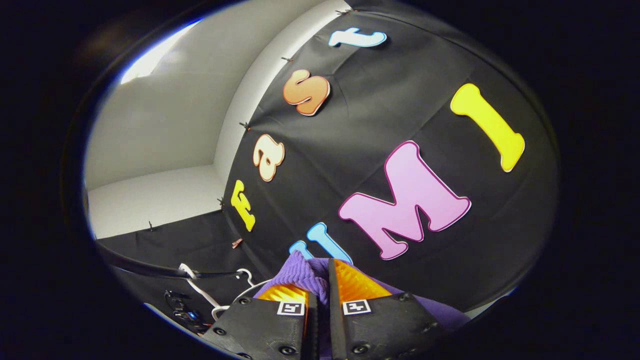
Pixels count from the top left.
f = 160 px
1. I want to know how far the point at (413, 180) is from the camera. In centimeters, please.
37.0 cm
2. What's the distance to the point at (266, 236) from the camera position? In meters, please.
0.814 m
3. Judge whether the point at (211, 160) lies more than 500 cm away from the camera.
no
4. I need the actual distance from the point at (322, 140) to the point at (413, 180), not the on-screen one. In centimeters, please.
33.0 cm
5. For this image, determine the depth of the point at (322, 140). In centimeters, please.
53.1 cm
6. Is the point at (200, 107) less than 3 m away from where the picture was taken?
yes
